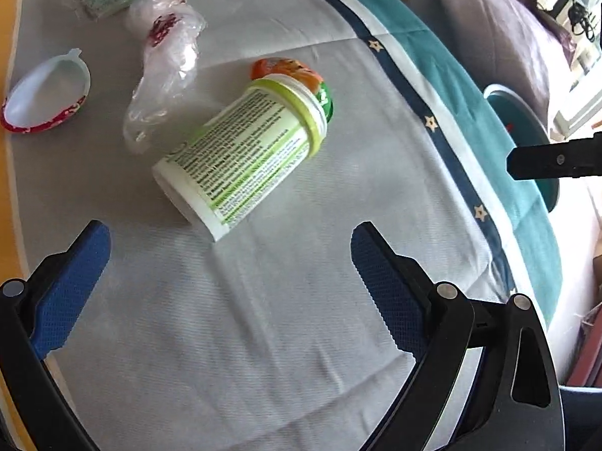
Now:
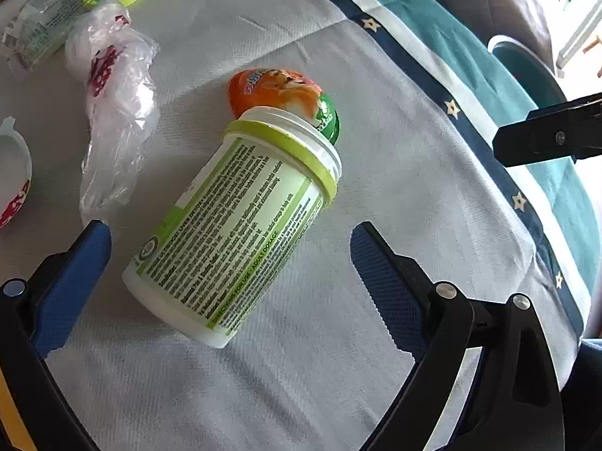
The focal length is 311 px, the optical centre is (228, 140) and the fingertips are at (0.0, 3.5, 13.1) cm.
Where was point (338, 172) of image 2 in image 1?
[323, 131]
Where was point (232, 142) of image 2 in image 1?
[252, 91]
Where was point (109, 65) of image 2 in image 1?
[169, 27]
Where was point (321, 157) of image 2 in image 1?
[313, 114]
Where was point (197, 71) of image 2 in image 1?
[230, 50]
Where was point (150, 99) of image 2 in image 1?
[193, 60]
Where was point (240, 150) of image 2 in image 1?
[256, 95]
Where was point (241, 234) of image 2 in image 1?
[248, 145]
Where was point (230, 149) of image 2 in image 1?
[249, 95]
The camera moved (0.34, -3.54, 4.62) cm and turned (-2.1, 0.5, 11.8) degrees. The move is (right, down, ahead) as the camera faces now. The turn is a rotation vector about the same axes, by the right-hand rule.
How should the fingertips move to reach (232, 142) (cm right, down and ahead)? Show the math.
Match in image 1: (252, 91)
Lens distortion: small
With the camera's turn undone = (252, 91) rotated by (2.1, -0.5, -11.8) degrees = (238, 76)
Disparity in y = 76 - 142 = -66 px
Pixels from centre = 76 - 140 = -64 px
Depth = (focal length * move down - pixels from centre * move ahead) / disparity = (311 * (-3.54) - (-64) * 4.62) / (-66) = (-1100.94 - (-295.68)) / (-66) = -805.26 / (-66) = 12.2 cm
Right of the camera = (x - centre x) * depth / focal length = (232 - 228) * 12.2 / 311 = 0.2 cm
Down from the camera = (y - centre y) * depth / focal length = (142 - 140) * 12.2 / 311 = 0.1 cm
From the fingertips = (right, down, depth) - fingertips = (0.2, 0.1, 12.2) - (0.0, 3.5, 13.1) = (0.2, -3.4, -0.9) cm
Between the fingers? no
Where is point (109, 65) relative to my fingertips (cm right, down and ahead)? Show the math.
Match in image 1: (169, 27)
Lens distortion: too large to triangulate
Depth by eye: about 14.9 cm
Right of the camera: about -6.1 cm
Down from the camera: about -3.9 cm
From the fingertips = (right, down, depth) - fingertips = (-6.1, -3.9, 14.9) - (0.0, 3.5, 13.1) = (-6.1, -7.4, 1.8) cm
Between the fingers? no
